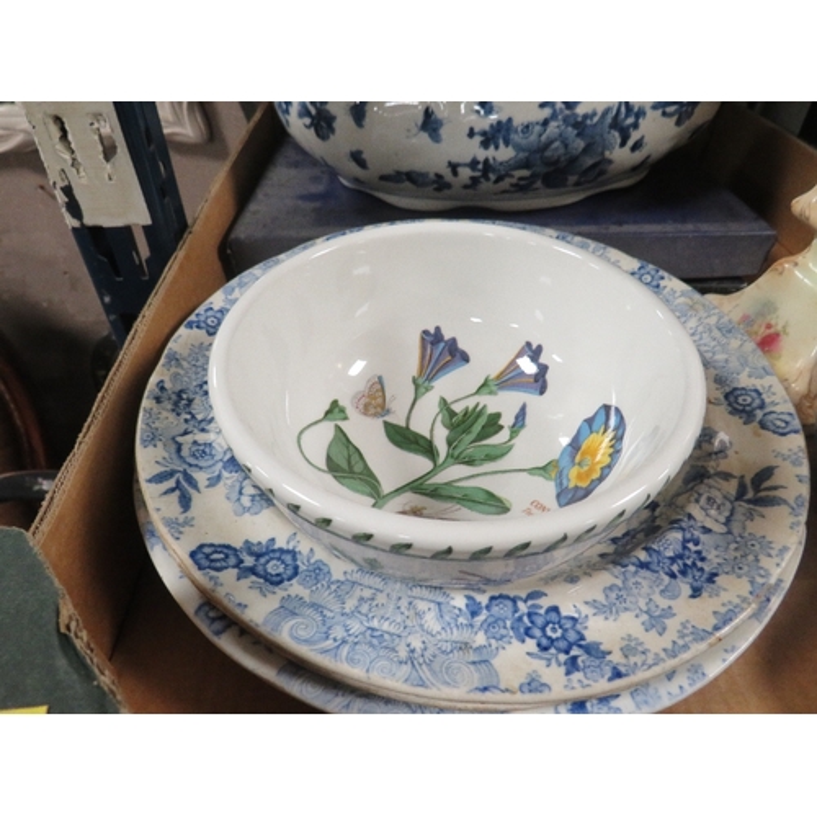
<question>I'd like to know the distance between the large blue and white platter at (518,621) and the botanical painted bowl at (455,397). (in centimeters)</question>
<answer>15.9 centimeters</answer>
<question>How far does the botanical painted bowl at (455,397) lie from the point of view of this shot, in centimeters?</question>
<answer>48.2 centimeters</answer>
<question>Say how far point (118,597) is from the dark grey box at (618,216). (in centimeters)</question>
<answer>32.6 centimeters</answer>
